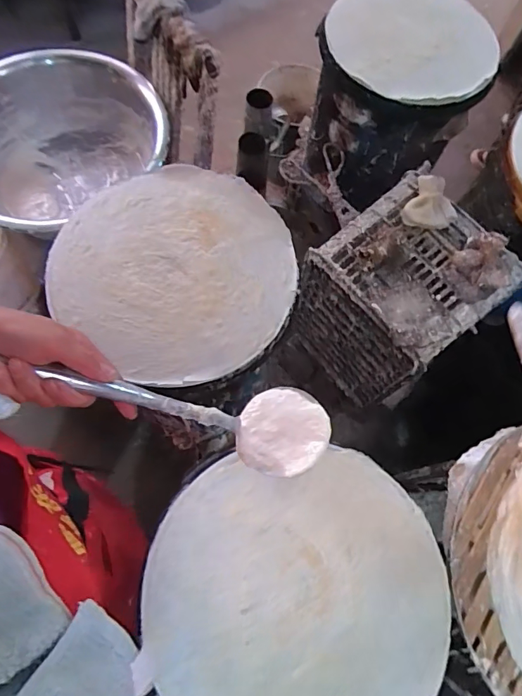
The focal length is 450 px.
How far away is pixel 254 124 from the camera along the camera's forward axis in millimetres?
1523

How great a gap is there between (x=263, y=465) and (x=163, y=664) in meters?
0.28

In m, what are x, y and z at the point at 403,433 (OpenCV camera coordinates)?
(0.505, 0.303, 1.582)

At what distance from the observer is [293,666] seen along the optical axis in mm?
539

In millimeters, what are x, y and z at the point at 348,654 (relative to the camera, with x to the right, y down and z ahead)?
(107, 373, 543)

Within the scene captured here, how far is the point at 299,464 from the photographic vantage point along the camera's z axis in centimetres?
47.5

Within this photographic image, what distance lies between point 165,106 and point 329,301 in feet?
2.09

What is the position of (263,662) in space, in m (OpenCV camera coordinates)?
(0.003, 0.381, 0.540)

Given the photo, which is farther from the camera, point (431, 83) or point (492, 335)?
point (492, 335)

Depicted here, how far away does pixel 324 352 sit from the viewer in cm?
126.9

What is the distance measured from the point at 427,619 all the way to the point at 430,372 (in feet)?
3.52

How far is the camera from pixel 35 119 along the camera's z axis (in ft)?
3.97

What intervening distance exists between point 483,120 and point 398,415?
4.784 ft

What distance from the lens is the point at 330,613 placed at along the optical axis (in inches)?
21.93

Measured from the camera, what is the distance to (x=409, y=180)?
36.79 inches

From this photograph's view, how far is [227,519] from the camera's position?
0.59 metres

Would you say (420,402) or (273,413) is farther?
(420,402)

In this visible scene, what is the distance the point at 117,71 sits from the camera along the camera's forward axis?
1.12 m

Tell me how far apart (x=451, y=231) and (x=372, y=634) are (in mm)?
728

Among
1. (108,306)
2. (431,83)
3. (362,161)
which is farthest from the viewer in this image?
(362,161)

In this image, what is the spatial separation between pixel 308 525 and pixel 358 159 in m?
0.91

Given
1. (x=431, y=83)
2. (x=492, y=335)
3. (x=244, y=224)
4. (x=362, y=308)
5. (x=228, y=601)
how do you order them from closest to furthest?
1. (x=228, y=601)
2. (x=244, y=224)
3. (x=362, y=308)
4. (x=431, y=83)
5. (x=492, y=335)

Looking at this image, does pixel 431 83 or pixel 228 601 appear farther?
pixel 431 83
